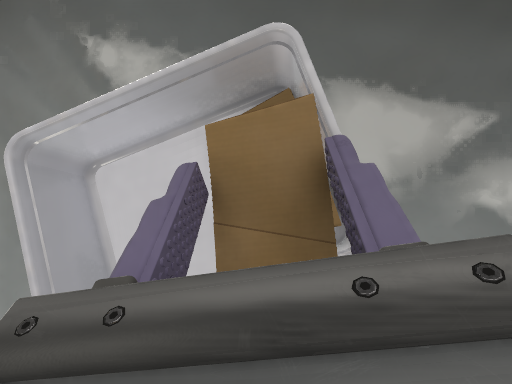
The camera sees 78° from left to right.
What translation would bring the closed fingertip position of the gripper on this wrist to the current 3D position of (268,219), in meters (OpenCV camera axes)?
(0.003, 0.025, 0.000)

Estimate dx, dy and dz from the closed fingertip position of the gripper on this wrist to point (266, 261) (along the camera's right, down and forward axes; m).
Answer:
(0.002, 0.045, -0.003)

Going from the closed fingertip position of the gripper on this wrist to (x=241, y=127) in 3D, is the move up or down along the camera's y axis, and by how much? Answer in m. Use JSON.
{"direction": "up", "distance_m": 0.021}

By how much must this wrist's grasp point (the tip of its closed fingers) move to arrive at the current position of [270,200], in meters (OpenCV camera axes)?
(0.004, 0.016, 0.001)

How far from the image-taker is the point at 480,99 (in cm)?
28.2

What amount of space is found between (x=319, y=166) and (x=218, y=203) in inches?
2.09

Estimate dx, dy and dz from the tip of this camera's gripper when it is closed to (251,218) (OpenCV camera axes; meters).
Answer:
(-0.006, 0.025, 0.002)

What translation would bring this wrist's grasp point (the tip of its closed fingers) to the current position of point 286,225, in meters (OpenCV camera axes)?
(0.011, 0.028, -0.002)

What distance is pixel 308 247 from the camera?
14.7 cm

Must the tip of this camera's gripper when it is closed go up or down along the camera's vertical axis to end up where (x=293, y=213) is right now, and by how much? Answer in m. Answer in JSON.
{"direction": "down", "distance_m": 0.022}

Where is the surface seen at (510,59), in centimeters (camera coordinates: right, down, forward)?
(22.8, -11.9, 28.2)

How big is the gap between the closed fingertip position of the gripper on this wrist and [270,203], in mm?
18

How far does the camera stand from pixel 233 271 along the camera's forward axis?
0.068 metres

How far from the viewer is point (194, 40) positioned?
1.107 feet

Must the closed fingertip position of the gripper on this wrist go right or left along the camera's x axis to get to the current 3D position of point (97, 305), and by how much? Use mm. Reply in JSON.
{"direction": "left", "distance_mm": 38}

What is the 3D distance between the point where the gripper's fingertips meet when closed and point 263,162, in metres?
0.006

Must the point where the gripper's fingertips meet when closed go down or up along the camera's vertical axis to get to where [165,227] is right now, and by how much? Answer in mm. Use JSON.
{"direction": "down", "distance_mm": 24}

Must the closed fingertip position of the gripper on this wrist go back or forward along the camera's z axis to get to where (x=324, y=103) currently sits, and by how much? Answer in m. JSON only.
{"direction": "forward", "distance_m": 0.064}

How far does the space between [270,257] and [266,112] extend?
0.239 ft

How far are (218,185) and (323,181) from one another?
0.052 m
